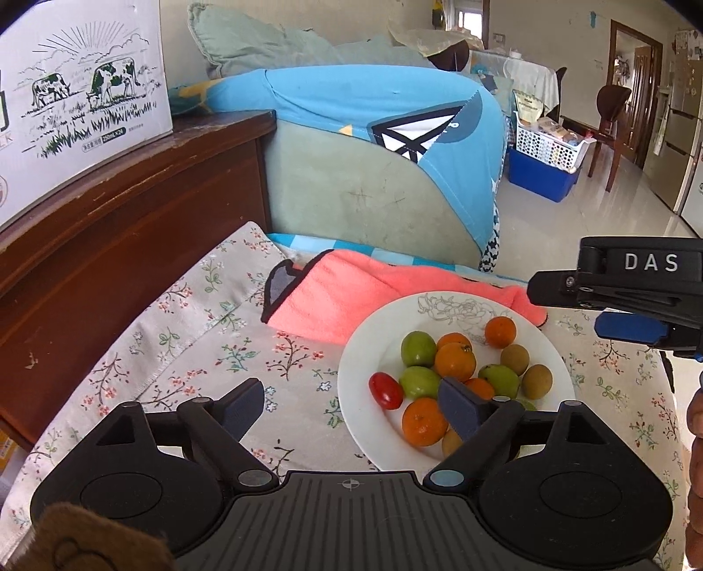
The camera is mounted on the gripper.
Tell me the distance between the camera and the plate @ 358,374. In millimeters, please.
258mm.

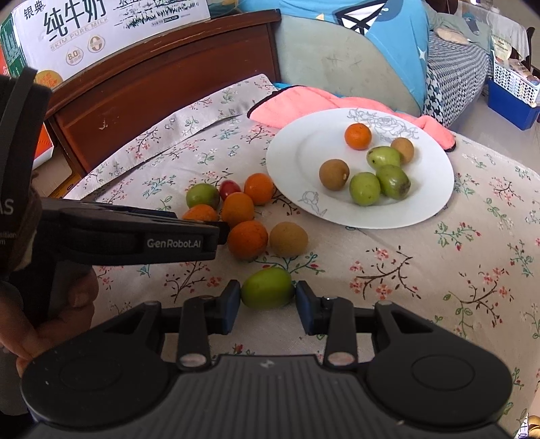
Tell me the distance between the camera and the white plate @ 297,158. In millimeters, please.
264mm.

